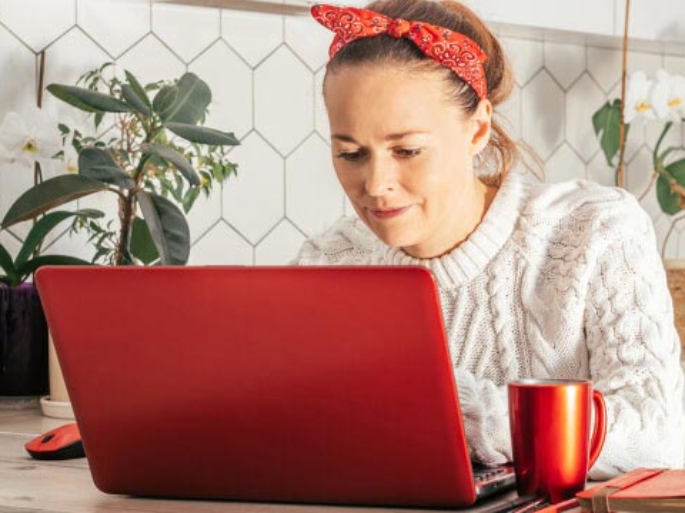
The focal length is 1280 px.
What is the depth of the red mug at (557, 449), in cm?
103.8
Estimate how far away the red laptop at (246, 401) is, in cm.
100.6
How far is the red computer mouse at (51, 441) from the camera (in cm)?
134.9
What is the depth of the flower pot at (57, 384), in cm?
180.3
